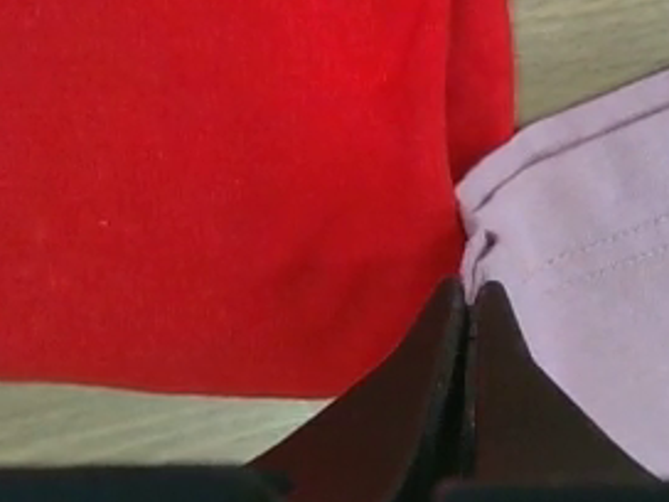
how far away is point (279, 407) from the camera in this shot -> around 0.207 m
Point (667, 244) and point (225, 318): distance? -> around 0.084 m
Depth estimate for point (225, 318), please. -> around 0.169 m
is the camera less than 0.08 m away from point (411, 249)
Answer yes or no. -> no
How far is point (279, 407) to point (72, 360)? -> around 0.047 m
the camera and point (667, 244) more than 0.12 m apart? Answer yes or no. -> yes
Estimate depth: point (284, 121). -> around 0.164 m
